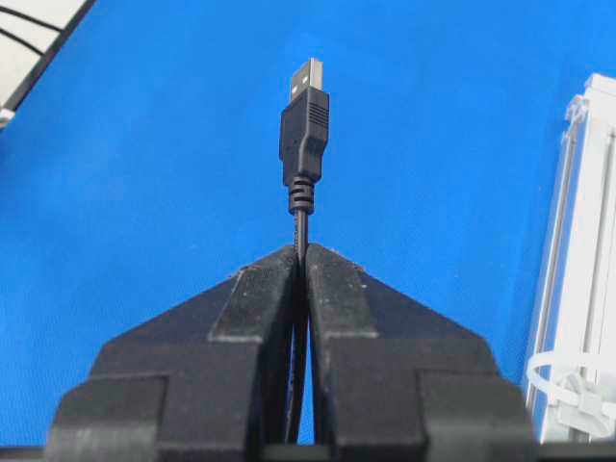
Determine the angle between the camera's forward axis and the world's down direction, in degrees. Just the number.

28

